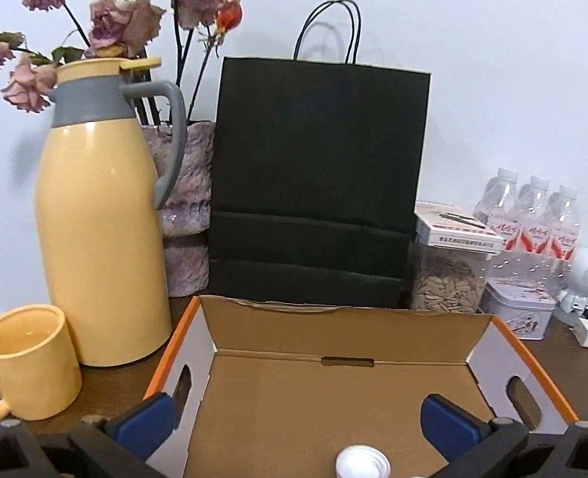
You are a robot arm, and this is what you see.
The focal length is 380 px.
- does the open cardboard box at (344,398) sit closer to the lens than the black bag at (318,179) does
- yep
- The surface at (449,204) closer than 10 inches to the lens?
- nope
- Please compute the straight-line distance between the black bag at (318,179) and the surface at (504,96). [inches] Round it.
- 13 inches
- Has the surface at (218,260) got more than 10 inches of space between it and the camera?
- yep
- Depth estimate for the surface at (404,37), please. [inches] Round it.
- 19 inches
